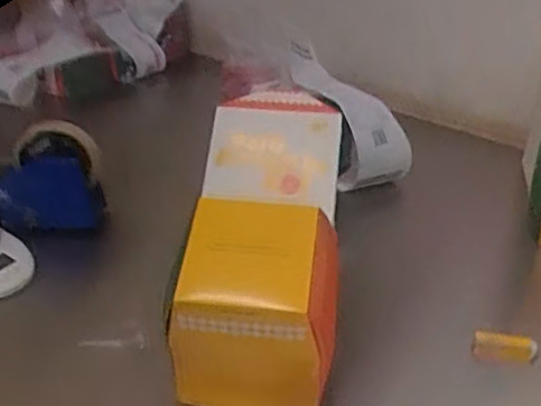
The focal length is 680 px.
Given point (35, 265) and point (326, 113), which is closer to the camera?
point (326, 113)

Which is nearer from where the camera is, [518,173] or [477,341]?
[477,341]

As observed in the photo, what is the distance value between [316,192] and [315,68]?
0.39 metres

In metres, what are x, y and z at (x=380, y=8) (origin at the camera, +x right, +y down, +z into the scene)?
(0.146, -0.258, 0.908)

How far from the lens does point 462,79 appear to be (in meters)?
1.03

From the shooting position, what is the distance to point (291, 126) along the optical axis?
0.58 meters

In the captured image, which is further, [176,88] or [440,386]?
[176,88]

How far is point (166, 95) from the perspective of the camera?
1207 millimetres

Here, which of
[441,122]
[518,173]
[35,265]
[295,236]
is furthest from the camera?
[441,122]

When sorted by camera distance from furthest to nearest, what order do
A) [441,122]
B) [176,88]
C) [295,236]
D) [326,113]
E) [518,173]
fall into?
1. [176,88]
2. [441,122]
3. [518,173]
4. [326,113]
5. [295,236]

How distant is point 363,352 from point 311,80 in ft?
1.23

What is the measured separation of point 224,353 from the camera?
472 mm

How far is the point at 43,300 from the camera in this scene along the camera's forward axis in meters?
0.62

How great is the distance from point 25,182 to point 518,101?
2.333 feet

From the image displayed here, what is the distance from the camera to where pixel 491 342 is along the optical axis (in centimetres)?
57.4

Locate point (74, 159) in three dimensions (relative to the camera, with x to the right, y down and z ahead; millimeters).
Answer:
(-213, -47, 739)

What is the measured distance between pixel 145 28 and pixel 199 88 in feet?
0.84

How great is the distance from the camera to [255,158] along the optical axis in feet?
1.94

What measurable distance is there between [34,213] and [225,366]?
0.34 metres

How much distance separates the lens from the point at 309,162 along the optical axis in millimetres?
582

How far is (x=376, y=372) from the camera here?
0.76m

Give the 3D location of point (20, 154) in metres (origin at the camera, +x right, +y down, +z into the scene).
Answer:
(-0.265, -0.052, 0.720)

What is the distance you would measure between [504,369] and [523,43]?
0.46 meters
